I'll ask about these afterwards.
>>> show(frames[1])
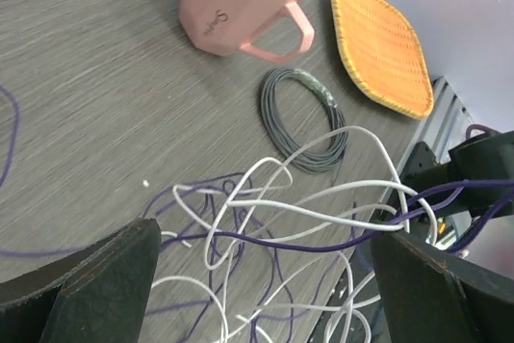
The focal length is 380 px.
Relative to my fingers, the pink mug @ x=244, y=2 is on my left.
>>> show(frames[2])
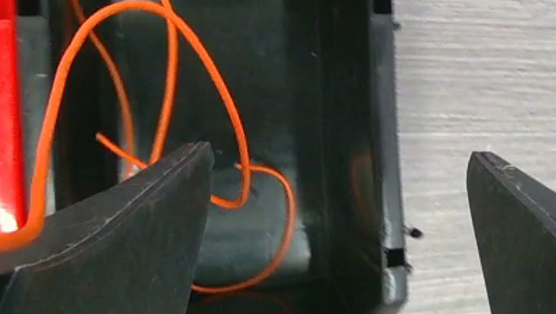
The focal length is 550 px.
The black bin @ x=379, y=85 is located 5.1 centimetres from the end effector's fingertips.
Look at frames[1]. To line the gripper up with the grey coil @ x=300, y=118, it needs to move 3.6 centimetres right.
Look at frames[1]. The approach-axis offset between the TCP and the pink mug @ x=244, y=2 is 21.0 centimetres.
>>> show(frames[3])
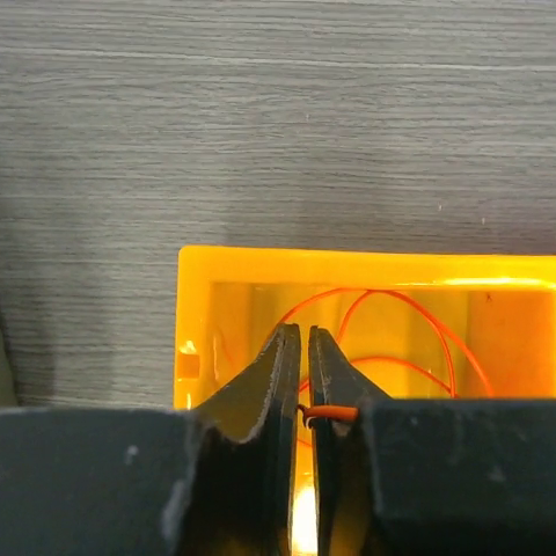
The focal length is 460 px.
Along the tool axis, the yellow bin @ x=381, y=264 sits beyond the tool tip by 0.6 centimetres.
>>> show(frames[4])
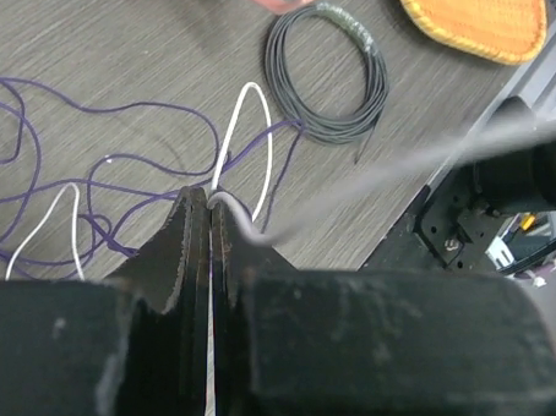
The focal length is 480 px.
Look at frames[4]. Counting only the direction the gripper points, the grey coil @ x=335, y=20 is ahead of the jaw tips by 26.0 centimetres.
